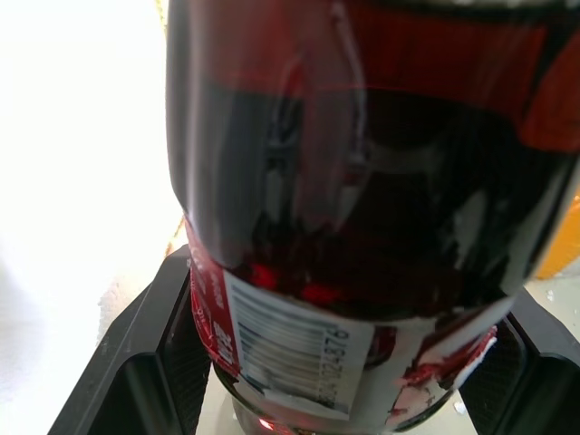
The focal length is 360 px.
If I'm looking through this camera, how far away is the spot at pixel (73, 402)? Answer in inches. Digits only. 2.1
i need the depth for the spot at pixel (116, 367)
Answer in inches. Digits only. 2.2
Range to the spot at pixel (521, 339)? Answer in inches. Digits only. 2.4
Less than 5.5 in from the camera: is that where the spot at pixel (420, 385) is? yes
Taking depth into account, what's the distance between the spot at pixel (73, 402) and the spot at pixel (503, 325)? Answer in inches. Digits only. 2.8
